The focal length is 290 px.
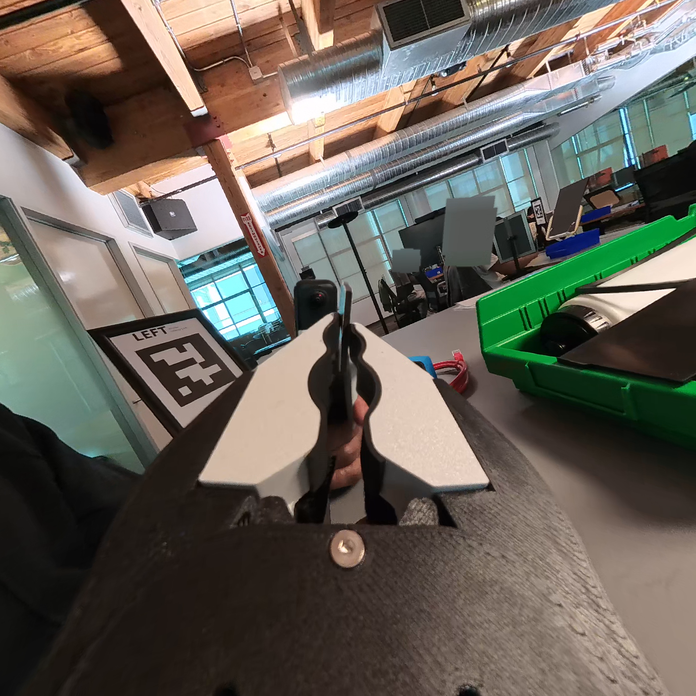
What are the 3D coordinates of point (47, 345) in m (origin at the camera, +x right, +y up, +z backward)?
(-1.989, 0.016, -1.934)

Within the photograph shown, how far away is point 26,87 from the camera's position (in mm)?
2229

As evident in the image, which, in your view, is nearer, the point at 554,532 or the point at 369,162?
the point at 554,532

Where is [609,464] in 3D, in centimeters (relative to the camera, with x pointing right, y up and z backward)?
(16.2, -7.2, -18.2)

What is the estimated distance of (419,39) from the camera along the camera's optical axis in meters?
2.182

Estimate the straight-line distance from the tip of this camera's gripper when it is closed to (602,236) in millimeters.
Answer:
3134

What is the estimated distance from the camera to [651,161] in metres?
4.492

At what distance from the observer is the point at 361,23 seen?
273.4cm

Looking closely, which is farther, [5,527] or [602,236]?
[602,236]

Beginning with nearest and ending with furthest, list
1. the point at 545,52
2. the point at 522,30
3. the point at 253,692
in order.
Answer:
the point at 253,692 < the point at 522,30 < the point at 545,52

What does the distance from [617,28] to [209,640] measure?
7.182 metres

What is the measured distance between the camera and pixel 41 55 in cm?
206.7

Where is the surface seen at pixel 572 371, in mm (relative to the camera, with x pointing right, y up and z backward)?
(156, -16, -204)

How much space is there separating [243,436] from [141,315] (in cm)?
354.0

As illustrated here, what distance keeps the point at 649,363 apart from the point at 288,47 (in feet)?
12.504

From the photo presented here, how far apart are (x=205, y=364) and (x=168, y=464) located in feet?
2.210

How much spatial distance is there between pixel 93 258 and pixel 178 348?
279.9cm

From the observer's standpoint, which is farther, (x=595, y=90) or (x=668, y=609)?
(x=595, y=90)

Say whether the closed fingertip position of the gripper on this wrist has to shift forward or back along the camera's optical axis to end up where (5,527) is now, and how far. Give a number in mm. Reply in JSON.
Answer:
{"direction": "forward", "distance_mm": 83}

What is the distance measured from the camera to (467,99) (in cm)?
470.4

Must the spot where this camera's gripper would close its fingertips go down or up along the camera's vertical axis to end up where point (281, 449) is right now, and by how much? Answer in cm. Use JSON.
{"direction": "down", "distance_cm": 4.0}

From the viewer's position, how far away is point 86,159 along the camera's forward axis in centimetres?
270.3

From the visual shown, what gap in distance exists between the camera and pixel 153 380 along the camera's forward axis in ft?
1.893

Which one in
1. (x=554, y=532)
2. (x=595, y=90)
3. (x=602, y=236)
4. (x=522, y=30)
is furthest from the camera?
(x=595, y=90)

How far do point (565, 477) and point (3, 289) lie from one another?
9.299 feet

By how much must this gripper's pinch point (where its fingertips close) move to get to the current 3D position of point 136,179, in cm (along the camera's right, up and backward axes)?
(-213.3, 168.8, -280.0)

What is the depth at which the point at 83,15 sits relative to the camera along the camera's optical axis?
194.0cm
